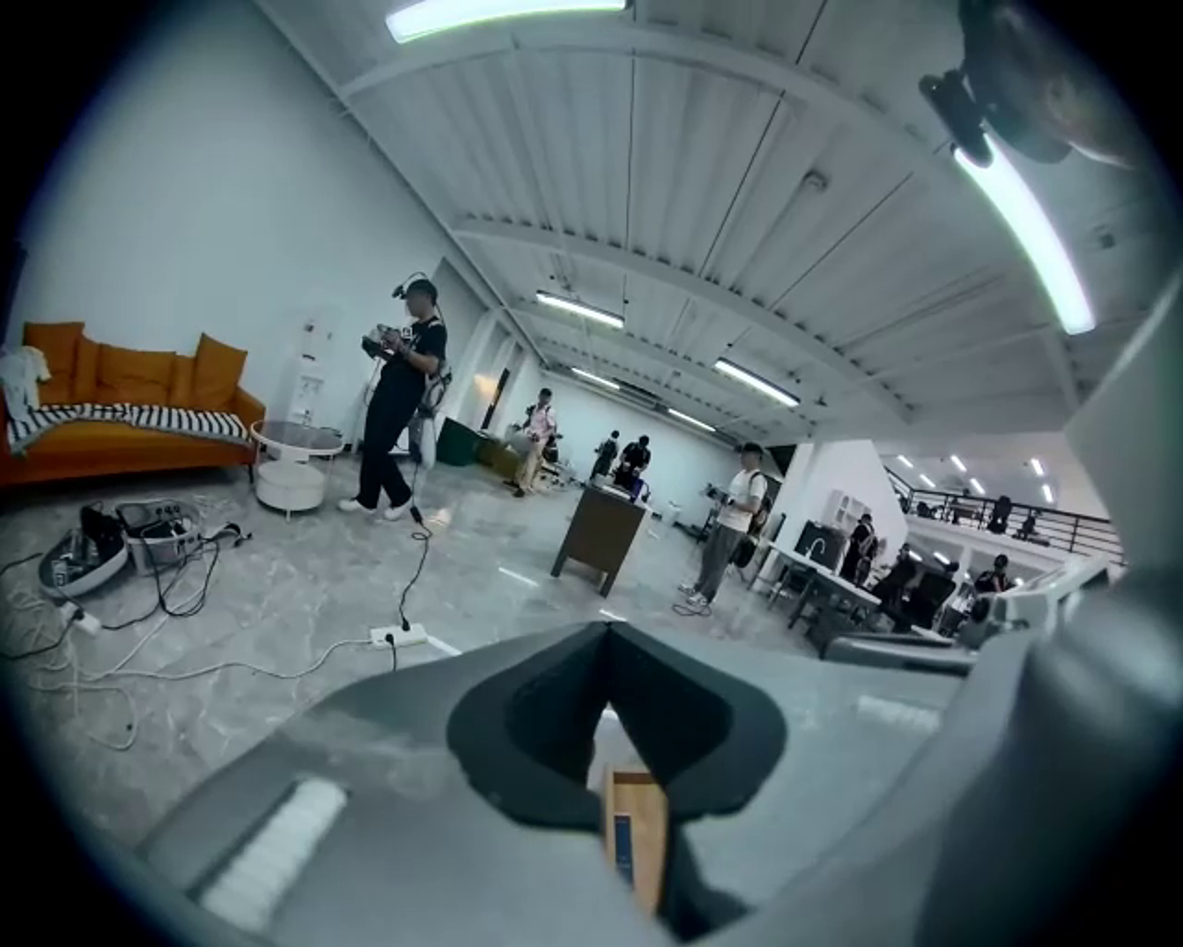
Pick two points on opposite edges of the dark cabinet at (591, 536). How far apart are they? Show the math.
True size ~ 43.6 cm
Edges: (570, 527), (627, 551)
Size in the image = sqrt((627 - 570)**2 + (551 - 527)**2) = 62 px
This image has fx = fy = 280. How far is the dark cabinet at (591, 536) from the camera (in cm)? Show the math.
Distance = focal length * true size / size in the image = 280 * 43.6 / 62 = 196.9 cm
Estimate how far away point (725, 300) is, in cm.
213.0
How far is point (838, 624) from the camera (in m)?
2.217
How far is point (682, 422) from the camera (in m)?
4.636
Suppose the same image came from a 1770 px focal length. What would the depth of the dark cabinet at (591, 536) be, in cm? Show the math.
Distance = focal length * true size / size in the image = 1770 * 43.6 / 62 = 1244.7 cm
